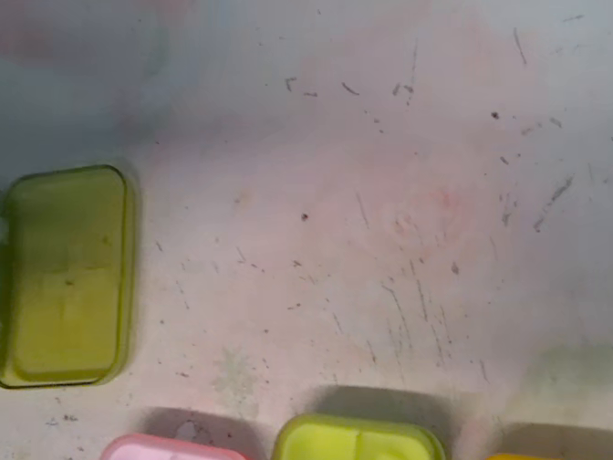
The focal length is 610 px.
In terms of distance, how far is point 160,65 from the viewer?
0.36 m

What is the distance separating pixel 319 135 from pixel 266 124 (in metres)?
0.03

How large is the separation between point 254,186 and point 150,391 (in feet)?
0.33

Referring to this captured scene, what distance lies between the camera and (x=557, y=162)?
10.16 inches

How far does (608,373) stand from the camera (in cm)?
22.2

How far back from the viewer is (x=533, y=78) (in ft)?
0.90

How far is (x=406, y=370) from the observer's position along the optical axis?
0.836 ft

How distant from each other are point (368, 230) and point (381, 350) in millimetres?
52

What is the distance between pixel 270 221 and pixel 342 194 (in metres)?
0.04

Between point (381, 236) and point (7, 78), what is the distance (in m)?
0.23

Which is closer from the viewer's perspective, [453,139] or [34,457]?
[453,139]

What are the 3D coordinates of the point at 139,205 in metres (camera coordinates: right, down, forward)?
(-0.078, -0.007, 0.338)

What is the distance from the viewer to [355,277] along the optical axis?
0.911ft

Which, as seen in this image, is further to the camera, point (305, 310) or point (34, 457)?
point (34, 457)

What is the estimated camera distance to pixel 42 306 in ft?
1.08

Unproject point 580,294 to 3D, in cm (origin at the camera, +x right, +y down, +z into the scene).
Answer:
(11.3, 2.4, 23.6)

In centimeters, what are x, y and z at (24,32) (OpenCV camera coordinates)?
(-14.4, -9.2, 39.7)

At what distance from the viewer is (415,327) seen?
259 mm

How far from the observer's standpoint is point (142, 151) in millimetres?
345

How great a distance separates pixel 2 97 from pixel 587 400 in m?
0.34
